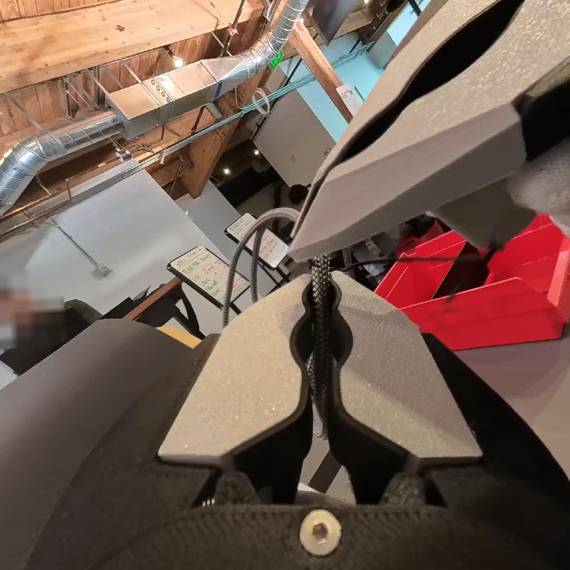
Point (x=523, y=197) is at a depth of 7.5 centimeters.
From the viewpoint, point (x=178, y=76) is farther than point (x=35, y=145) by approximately 69.3 centimeters.
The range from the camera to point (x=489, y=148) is 6.4 centimeters.
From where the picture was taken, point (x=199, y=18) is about 365.9 centimeters away.
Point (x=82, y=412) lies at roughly 42.2 centimeters from the camera.
